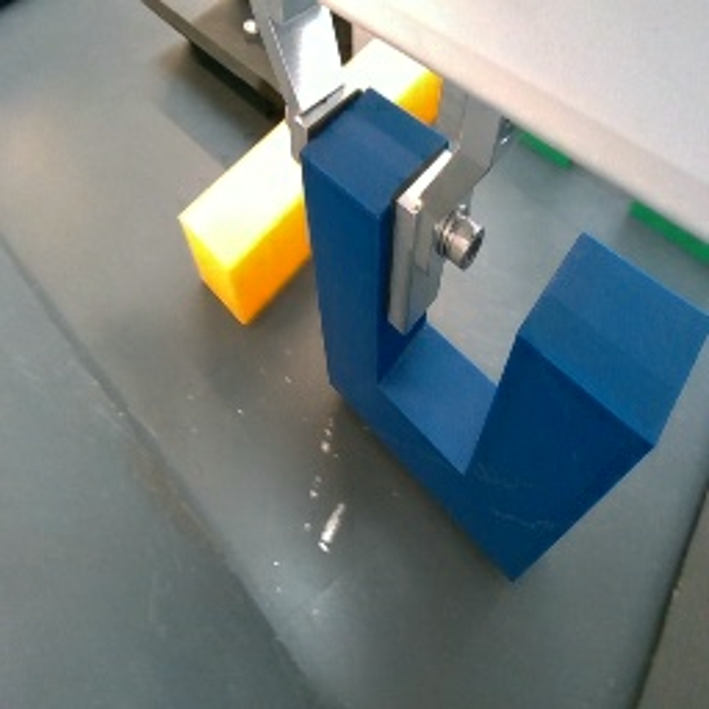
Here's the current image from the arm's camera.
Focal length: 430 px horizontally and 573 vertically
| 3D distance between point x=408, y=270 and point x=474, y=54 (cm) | 5.7 |
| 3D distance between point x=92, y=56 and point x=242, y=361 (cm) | 25.1 |
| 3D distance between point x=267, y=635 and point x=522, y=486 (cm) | 10.0 |
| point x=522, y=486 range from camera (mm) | 128 |
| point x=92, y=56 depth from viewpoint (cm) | 33.0 |
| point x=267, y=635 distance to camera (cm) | 15.9 |
